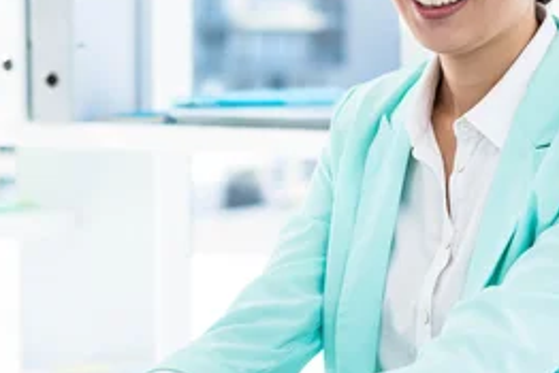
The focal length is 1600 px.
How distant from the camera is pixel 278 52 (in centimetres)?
2157

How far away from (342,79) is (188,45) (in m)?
19.0

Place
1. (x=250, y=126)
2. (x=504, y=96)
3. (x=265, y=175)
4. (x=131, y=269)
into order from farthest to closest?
(x=265, y=175) → (x=131, y=269) → (x=250, y=126) → (x=504, y=96)

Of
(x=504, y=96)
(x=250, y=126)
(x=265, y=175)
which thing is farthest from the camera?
(x=265, y=175)

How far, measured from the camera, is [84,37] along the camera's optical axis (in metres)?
2.41

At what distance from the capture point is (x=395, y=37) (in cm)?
283

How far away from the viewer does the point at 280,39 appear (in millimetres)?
21631

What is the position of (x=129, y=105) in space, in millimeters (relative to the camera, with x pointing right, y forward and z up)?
(-242, 2560, 130)

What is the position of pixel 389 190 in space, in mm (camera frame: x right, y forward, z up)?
(109, 1604, -4)

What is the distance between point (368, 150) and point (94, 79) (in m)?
0.89

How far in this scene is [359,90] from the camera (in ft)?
5.71

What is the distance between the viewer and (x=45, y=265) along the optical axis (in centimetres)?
274

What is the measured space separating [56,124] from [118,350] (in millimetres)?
497

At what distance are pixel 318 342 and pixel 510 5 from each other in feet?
1.28

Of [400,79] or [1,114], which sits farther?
[1,114]

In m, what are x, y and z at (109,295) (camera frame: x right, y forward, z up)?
(-0.29, 2.70, -0.18)

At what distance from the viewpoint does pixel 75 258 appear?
8.93 feet

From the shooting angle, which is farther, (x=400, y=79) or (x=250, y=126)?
(x=250, y=126)

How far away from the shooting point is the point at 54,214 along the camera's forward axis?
260 cm

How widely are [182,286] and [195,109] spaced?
1.24 feet

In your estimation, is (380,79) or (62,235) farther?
(62,235)

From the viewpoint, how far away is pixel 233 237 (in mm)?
2827

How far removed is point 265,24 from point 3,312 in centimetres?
1890
